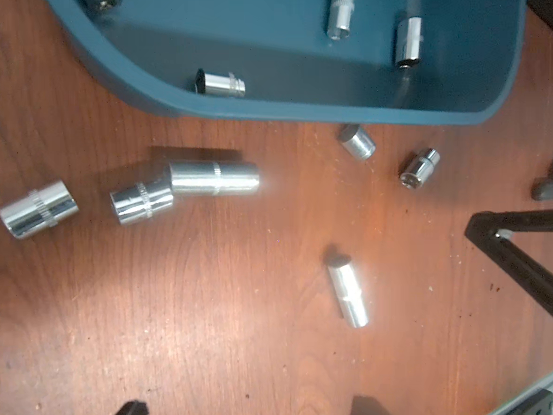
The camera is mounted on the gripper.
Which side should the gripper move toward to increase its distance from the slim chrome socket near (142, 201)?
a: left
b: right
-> b: right
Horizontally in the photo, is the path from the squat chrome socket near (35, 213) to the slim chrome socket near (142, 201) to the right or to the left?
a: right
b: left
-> a: right
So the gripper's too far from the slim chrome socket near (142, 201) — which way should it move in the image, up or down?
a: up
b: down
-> a: up
